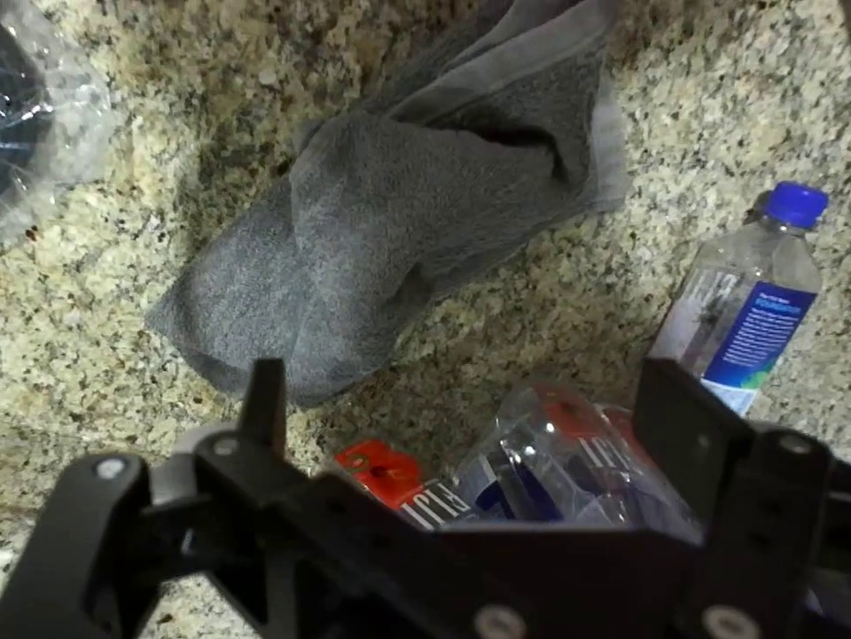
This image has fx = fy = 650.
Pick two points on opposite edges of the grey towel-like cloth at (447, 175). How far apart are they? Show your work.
True span ≈ 29.3 cm
Endpoints: (186, 358), (602, 68)
Span in pixels = √((602 - 186)² + (358 - 68)²) = 507 px
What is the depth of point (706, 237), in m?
0.453
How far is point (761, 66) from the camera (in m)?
0.401
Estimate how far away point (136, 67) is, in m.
0.357
